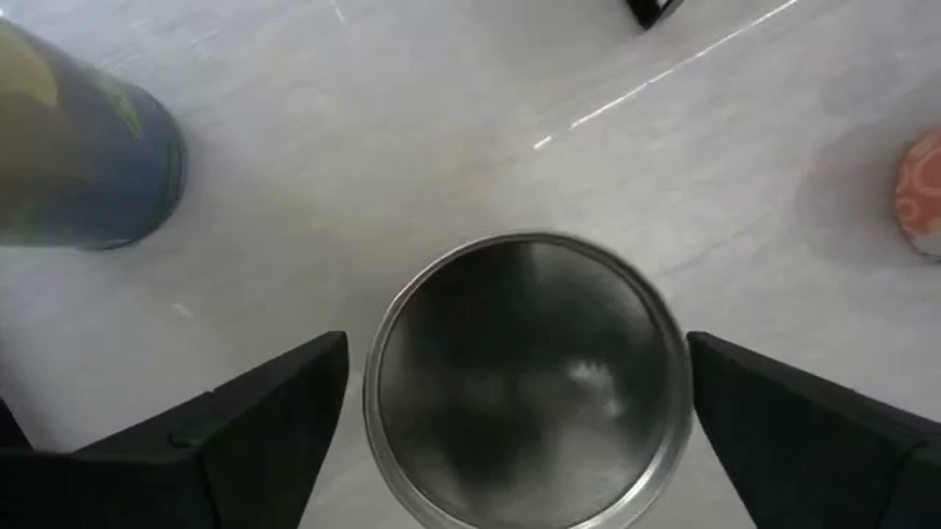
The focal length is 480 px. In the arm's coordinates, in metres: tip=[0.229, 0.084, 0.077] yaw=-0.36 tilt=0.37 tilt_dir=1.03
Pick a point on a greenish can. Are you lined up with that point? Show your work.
Greenish can: pixel (93, 153)
Where the gripper would land: (519, 352)
Gap right in the picture ≈ -0.119 m
Gap up in the picture ≈ 0.054 m
Picture right, in the arm's axes = (cos(yaw), sin(yaw)) = (cos(-0.36), sin(-0.36)) = (0.936, -0.352)
Picture up, in the arm's axes = (-sin(yaw), cos(yaw)) = (0.352, 0.936)
Move = gap right × picture right + gap up × picture up = -0.119 × (0.936, -0.352) + 0.054 × (0.352, 0.936) = (-0.092, 0.092) m
Target = tip + move = (0.229, 0.084) + (-0.092, 0.092) = (0.137, 0.176) m
Length of the move = √((-0.092)² + 0.092²) = 0.130 m
Lined up (within 0.02 m)? 0.130 ≥ 0.02, so no
